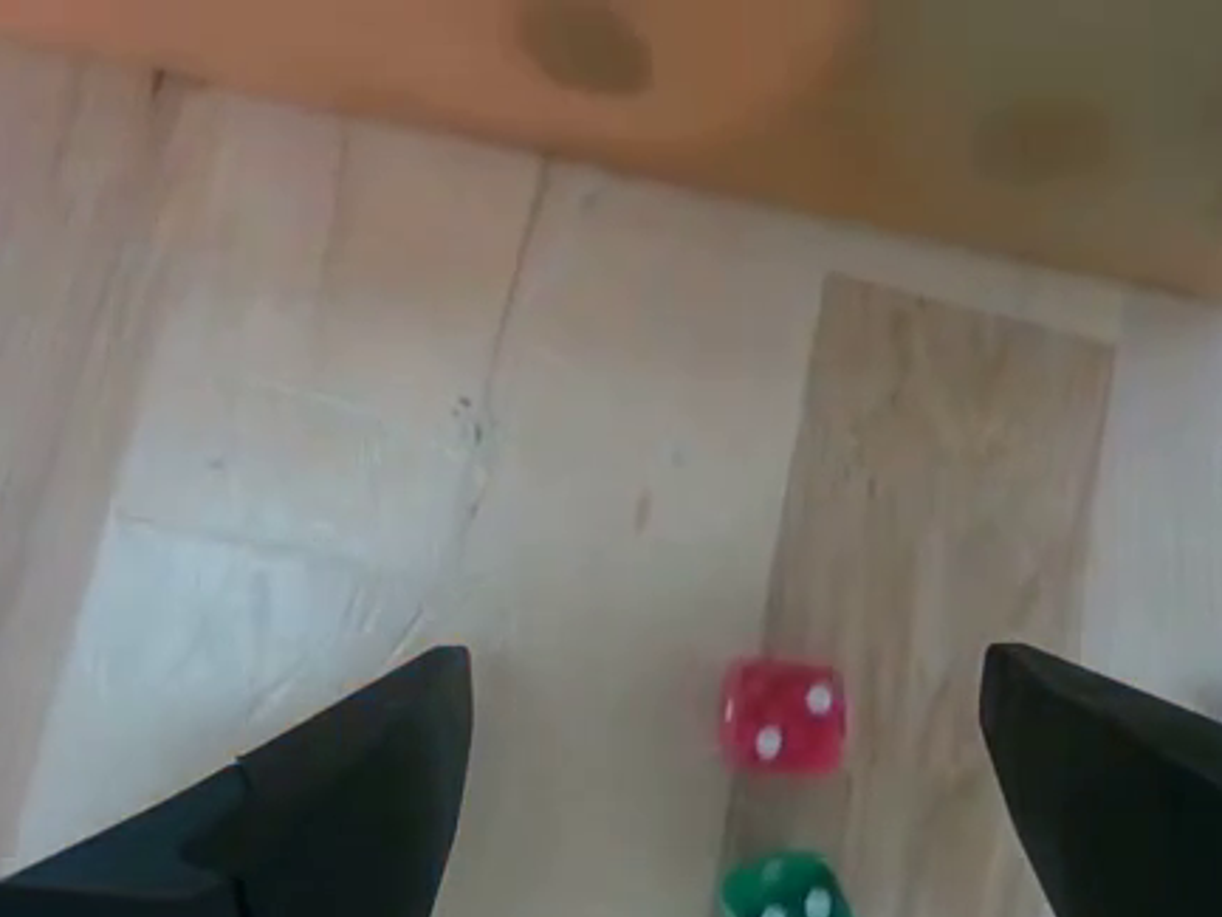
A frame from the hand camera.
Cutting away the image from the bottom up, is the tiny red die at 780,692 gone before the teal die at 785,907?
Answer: no
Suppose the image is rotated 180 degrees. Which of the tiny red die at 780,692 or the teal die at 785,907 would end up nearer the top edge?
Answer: the teal die
